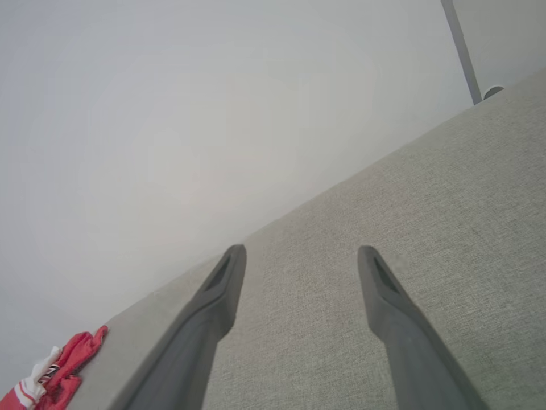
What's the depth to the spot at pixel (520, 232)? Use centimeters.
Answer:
17.4 cm.
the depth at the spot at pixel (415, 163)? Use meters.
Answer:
0.299 m.
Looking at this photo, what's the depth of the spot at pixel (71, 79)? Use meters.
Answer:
0.471 m.
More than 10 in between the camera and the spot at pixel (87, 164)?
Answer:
Yes.
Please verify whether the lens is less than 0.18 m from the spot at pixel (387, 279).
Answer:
Yes.
